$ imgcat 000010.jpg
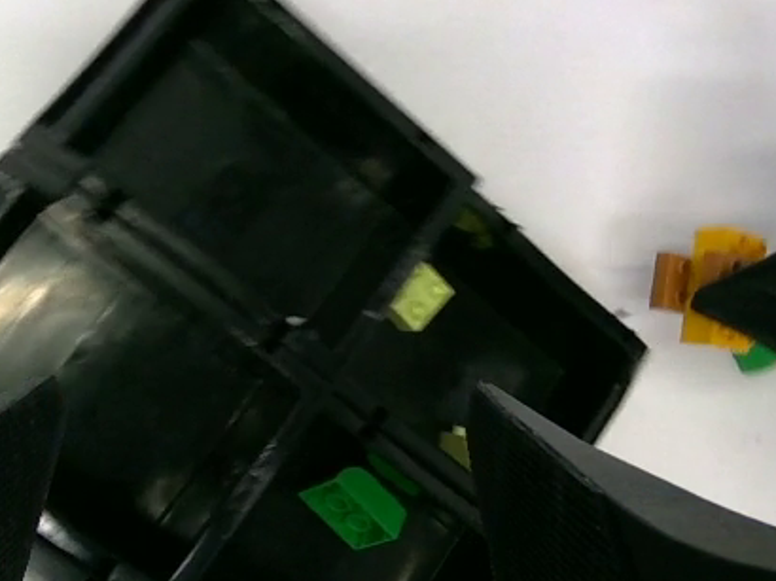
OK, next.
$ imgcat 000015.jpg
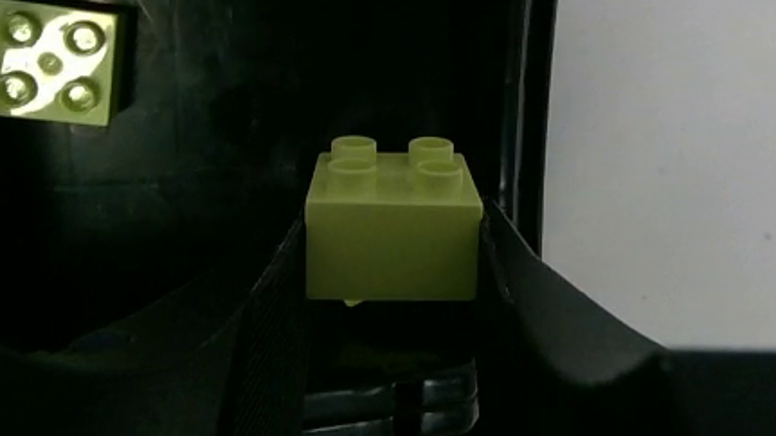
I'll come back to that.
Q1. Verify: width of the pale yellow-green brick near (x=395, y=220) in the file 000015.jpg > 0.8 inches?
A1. yes

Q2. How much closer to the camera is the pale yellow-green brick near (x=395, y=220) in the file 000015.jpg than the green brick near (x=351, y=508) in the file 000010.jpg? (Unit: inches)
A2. 10.6

